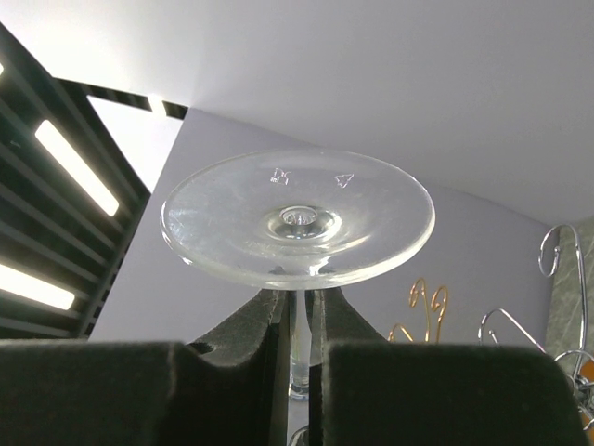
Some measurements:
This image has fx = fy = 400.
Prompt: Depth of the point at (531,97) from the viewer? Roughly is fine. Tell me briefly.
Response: The camera sees the point at (531,97) at a depth of 56 cm.

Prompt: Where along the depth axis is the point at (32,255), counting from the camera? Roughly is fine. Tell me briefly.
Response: From the lens, the point at (32,255) is about 289 cm away.

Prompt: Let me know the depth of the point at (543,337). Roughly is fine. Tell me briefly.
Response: In this image, the depth of the point at (543,337) is roughly 82 cm.

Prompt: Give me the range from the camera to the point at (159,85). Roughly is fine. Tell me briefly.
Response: In this image, the depth of the point at (159,85) is roughly 88 cm.

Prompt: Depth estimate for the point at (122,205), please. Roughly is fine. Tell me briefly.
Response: Relative to the camera, the point at (122,205) sits at a depth of 345 cm.

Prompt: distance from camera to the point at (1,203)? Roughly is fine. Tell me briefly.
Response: The point at (1,203) appears at a camera distance of 257 cm.

